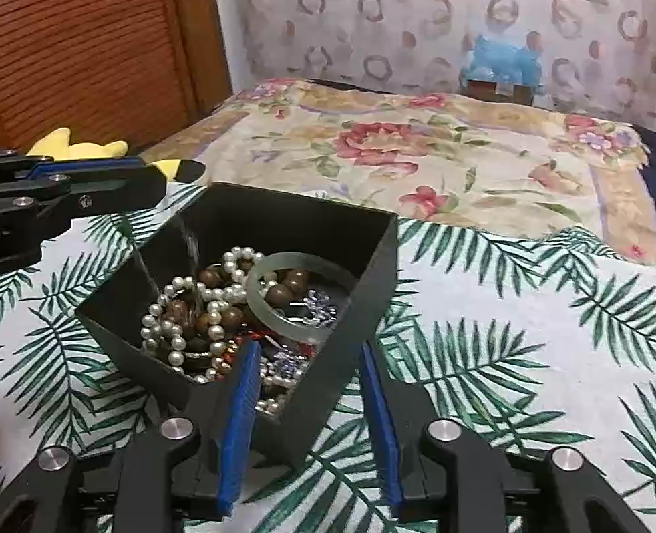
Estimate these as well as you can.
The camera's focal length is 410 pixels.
point (485, 245) camera range: 0.272m
distance from point (502, 42) to point (123, 274): 1.967m
farther object (point (155, 438) | point (502, 42)): point (502, 42)
front-most of point (47, 253), point (168, 449): point (168, 449)
